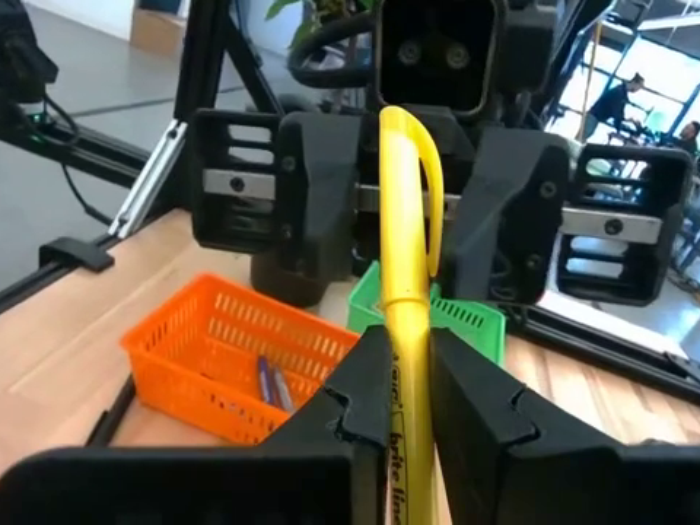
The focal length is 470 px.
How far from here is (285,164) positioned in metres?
0.173

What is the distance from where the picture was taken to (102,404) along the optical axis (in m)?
0.328

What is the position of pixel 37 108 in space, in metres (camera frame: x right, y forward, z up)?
(-0.404, 0.624, 0.199)

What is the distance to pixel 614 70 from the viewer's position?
4.056 meters

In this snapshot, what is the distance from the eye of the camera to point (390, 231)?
0.114 m

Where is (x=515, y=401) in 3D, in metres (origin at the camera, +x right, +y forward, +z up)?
(0.025, 0.069, -0.021)

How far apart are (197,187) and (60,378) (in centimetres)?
22.9

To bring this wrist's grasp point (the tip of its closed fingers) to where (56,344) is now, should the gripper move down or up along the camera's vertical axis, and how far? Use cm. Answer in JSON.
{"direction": "down", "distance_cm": 4.3}

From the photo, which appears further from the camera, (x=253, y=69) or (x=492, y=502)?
(x=253, y=69)

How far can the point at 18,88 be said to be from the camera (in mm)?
599

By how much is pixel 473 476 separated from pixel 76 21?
5802 millimetres

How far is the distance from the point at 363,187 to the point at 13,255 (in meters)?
1.780

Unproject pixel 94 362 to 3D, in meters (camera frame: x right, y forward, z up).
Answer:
(-0.190, 0.357, -0.074)

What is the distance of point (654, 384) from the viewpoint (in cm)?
58.2

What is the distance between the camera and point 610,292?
0.556 ft

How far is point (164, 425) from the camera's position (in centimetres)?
32.8

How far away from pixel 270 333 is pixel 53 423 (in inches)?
6.33

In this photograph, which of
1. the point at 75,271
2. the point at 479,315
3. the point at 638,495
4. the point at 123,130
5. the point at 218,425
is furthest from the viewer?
the point at 123,130

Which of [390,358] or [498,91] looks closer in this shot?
[390,358]

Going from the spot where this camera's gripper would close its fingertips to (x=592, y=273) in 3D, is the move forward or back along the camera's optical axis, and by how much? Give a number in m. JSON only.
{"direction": "forward", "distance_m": 0.068}

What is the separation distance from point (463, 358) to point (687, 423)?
0.616 meters

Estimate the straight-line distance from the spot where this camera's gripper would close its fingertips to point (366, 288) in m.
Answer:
0.372

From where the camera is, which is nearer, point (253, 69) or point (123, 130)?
point (253, 69)

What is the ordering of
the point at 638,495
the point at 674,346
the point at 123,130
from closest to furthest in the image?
the point at 638,495 → the point at 674,346 → the point at 123,130

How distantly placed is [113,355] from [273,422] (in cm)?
15.1

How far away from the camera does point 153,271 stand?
18.69 inches

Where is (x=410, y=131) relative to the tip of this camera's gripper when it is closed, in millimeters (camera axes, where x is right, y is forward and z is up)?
(1, 19, 54)
